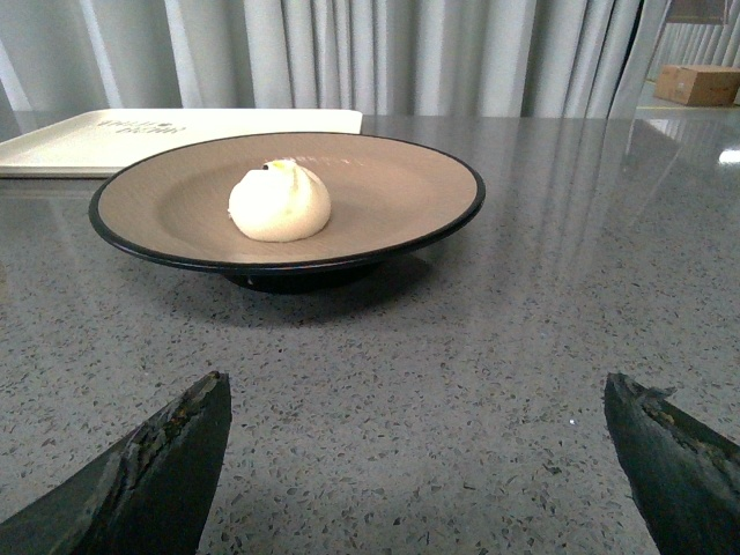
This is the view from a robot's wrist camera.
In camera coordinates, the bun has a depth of twenty-four centimetres.
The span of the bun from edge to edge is six centimetres.
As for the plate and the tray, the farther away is the tray.
